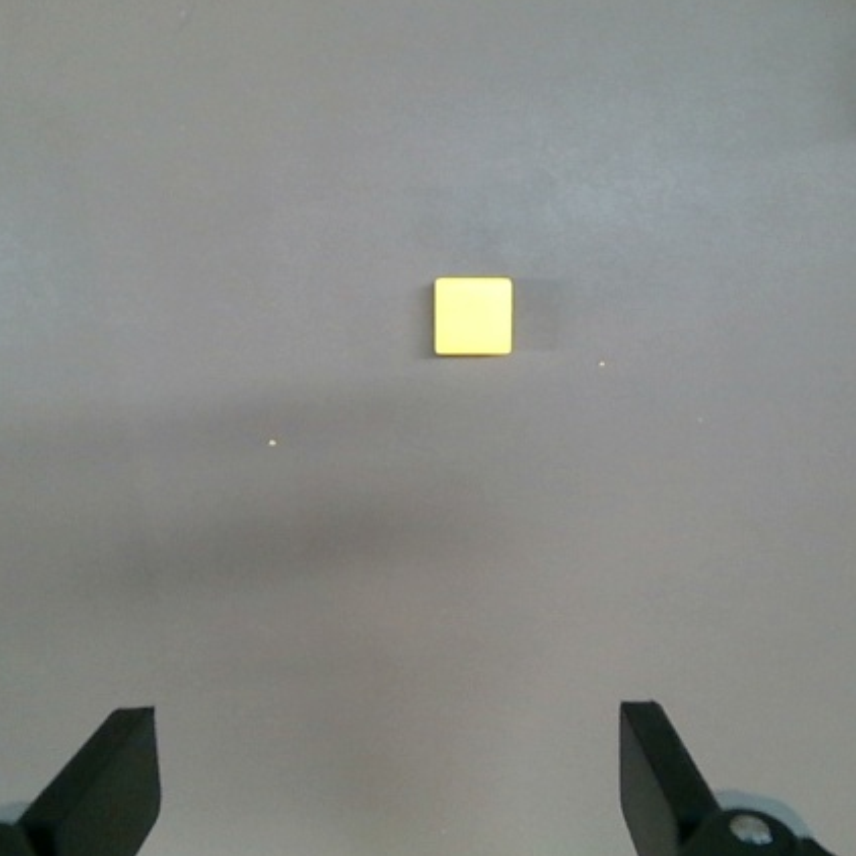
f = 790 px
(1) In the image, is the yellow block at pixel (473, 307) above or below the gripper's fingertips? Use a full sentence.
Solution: The yellow block at pixel (473, 307) appears above the gripper's fingertips in the image.
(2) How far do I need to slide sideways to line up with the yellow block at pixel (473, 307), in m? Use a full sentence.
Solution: The lateral move that lines the hand up with the yellow block at pixel (473, 307) is 0.035 meters right.
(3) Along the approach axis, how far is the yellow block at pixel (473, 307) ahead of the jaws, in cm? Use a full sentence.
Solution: The remaining forward travel before the fingers are even with the yellow block at pixel (473, 307) is 36.3 centimeters.
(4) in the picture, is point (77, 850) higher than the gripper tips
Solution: No.
